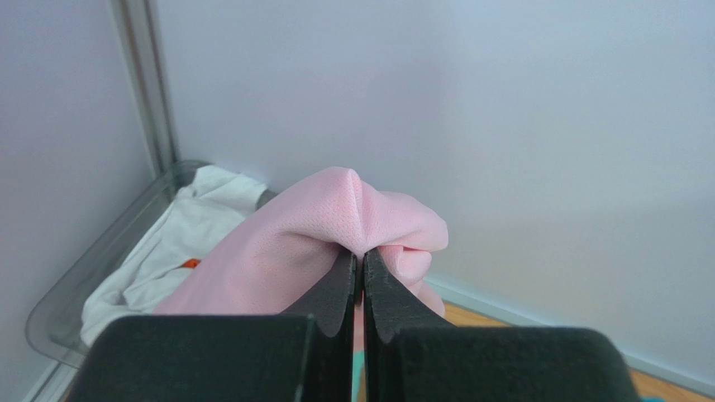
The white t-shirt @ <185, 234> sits 53cm from the camera.
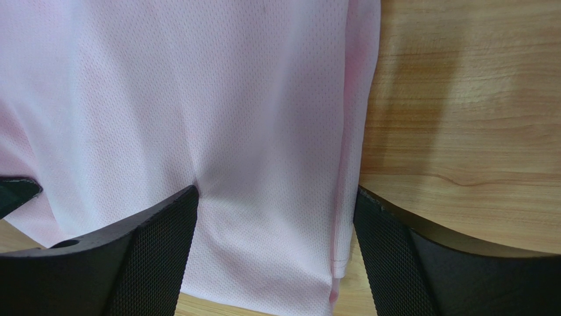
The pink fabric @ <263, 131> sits 13cm from the camera.
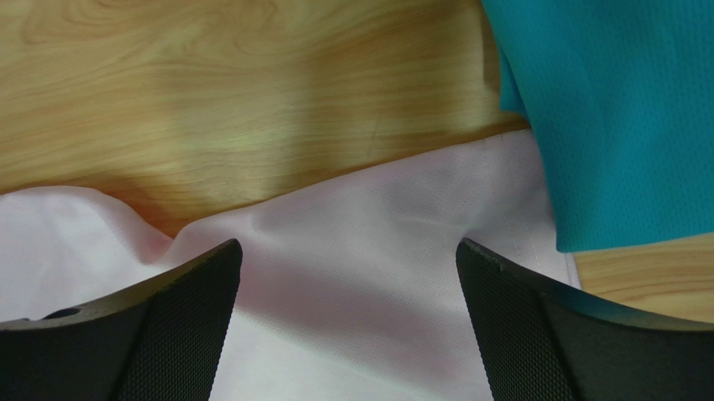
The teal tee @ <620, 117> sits 11cm from the camera.
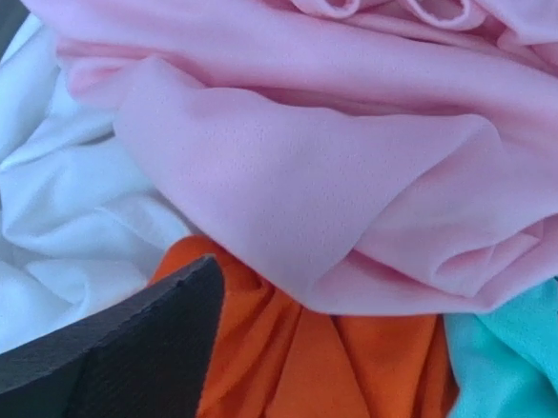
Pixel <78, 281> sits 23cm from the camera.
